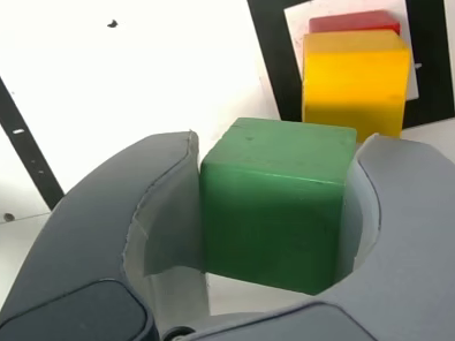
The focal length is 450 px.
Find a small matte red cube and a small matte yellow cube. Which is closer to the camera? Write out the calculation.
Small matte red cube: at (372, 19), depth ≈ 22.4 cm
Small matte yellow cube: at (356, 70), depth ≈ 18.0 cm
Depths: 18.0 < 22.4
Answer: small matte yellow cube
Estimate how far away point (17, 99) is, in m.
0.307
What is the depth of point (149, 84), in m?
0.284
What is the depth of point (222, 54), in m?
0.267
